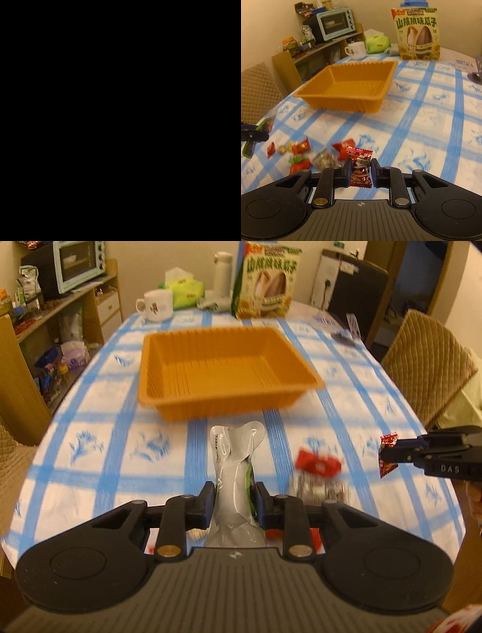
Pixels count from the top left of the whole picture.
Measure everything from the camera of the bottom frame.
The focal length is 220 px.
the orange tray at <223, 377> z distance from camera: 16 in
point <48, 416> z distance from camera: 27 in
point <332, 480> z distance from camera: 11 in
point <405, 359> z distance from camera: 30 in
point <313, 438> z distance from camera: 13 in
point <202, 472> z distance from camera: 11 in
